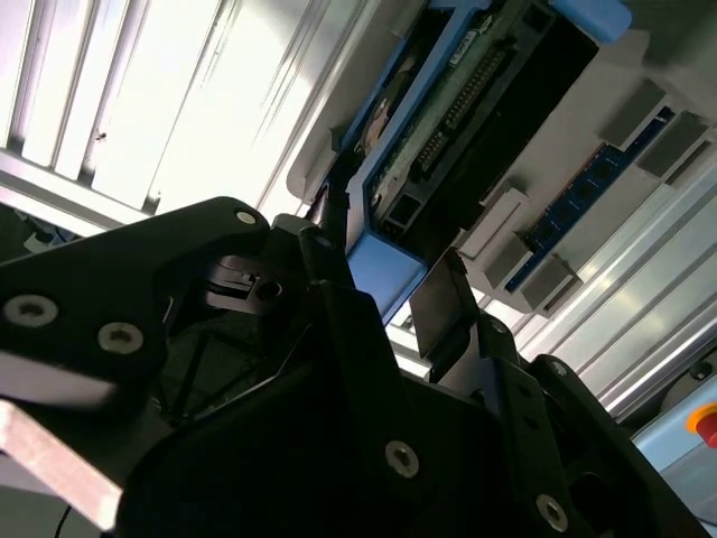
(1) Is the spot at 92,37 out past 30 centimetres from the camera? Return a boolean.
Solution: False
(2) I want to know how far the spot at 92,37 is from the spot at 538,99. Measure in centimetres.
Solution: 23.5 centimetres
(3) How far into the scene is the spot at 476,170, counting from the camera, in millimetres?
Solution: 117 millimetres
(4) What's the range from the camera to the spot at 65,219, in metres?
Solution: 0.279 metres
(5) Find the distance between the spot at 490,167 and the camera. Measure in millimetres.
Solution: 116 millimetres
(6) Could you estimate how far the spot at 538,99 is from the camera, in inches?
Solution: 4.2 inches
